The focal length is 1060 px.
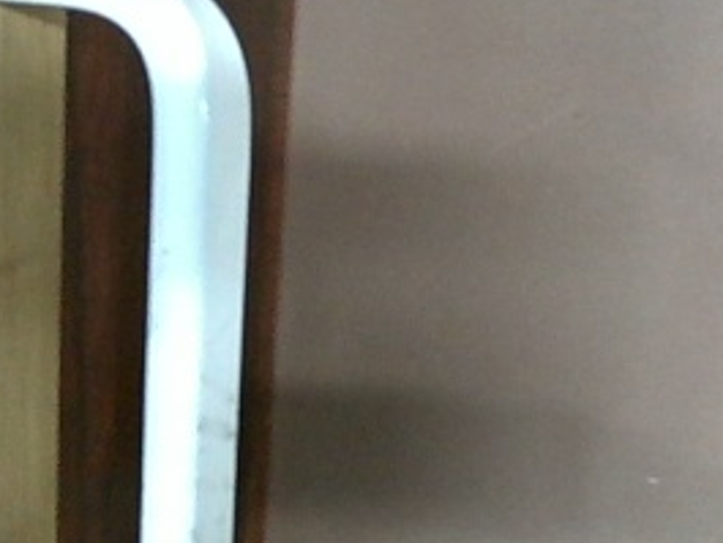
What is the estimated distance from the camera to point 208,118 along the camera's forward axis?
136 millimetres

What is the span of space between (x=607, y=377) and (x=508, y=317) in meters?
0.030

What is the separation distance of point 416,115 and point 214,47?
0.144 metres

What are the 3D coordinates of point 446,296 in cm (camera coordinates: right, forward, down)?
(2.3, 28.2, 0.6)

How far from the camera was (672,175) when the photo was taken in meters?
0.257

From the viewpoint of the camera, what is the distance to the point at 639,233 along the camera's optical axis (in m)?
0.262

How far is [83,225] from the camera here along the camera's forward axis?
0.183m

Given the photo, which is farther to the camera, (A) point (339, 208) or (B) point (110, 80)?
(A) point (339, 208)

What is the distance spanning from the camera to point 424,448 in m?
0.292

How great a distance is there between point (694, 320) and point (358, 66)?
0.109 m

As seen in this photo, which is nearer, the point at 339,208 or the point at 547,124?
the point at 547,124

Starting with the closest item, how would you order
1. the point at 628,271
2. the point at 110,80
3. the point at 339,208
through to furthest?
the point at 110,80
the point at 628,271
the point at 339,208

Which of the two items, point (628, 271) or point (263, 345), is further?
point (263, 345)

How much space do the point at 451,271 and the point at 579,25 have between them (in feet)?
0.236

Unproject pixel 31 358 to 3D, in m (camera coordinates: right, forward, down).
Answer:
(-0.050, 0.174, 0.013)

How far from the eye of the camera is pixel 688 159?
0.837 ft

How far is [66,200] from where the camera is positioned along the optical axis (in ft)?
0.587

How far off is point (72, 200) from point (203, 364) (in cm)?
5.4

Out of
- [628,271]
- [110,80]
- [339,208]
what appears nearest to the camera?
[110,80]

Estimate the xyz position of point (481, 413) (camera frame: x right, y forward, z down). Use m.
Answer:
(0.033, 0.284, 0.038)

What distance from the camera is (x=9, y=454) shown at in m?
0.171

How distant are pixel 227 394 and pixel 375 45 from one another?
6.09 inches

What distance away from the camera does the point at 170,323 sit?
5.43 inches
